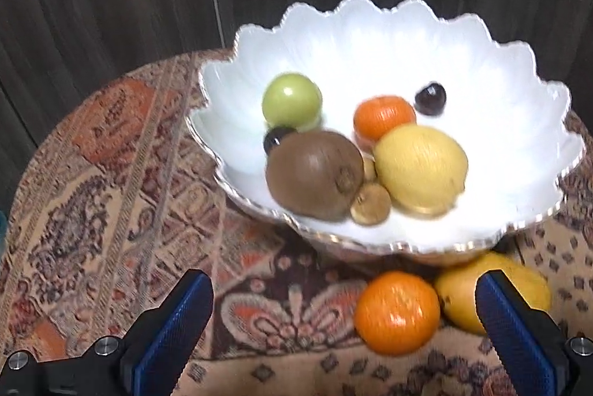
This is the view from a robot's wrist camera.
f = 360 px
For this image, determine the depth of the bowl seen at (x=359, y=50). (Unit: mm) The camera is 338 mm from the bowl seen at (x=359, y=50).
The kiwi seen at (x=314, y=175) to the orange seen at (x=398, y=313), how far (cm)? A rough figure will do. Straight line: 9 cm.
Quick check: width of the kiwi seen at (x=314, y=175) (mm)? Around 58 mm, I'd say.
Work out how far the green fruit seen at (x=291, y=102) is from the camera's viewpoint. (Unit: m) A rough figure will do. Roughly 0.26 m from the viewpoint.
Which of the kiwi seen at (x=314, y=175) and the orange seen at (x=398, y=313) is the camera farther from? That's the kiwi.
